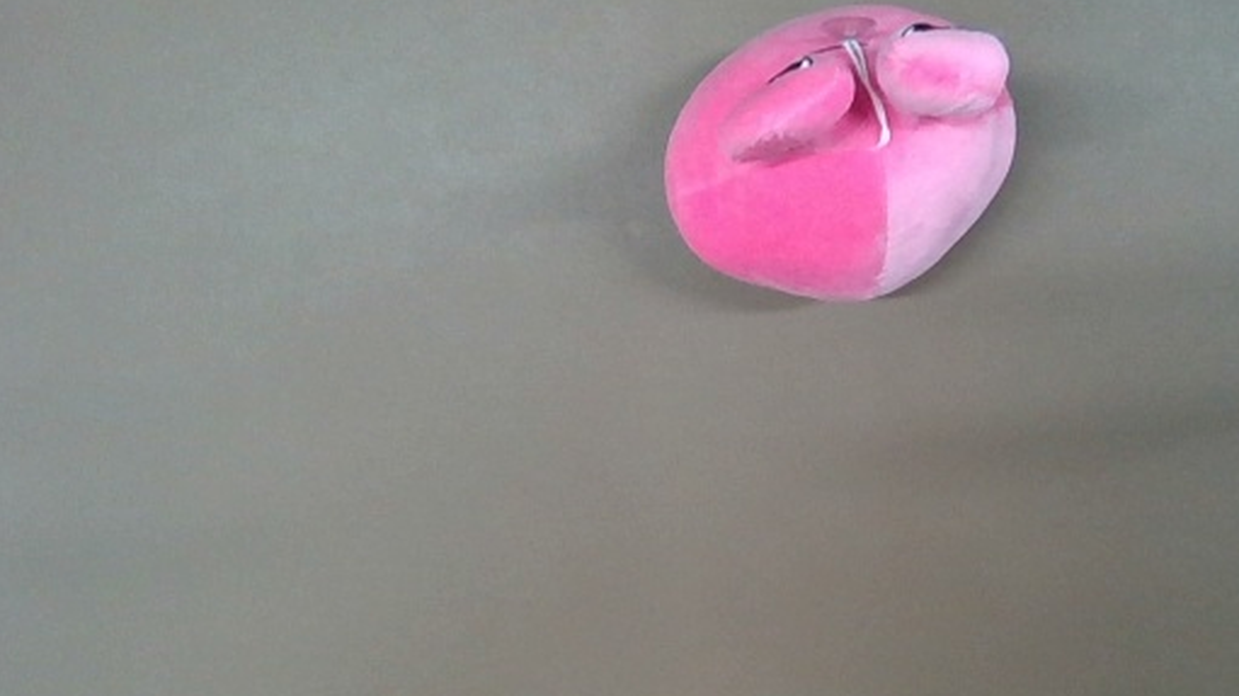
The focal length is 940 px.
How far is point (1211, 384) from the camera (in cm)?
60.2
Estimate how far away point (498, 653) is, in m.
0.676
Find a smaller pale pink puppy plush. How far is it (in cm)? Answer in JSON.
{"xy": [844, 144], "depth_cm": 41.4}
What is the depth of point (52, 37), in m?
0.588
